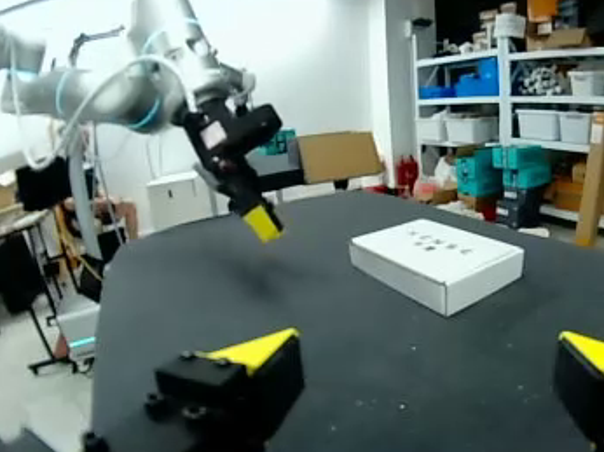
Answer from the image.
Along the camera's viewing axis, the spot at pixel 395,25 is 339 centimetres out.
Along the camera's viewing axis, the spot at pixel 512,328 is 33 centimetres out.
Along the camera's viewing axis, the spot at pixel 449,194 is 303 centimetres out.
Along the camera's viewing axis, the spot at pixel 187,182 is 285 centimetres out.
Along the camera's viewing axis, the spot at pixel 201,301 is 51 centimetres out.
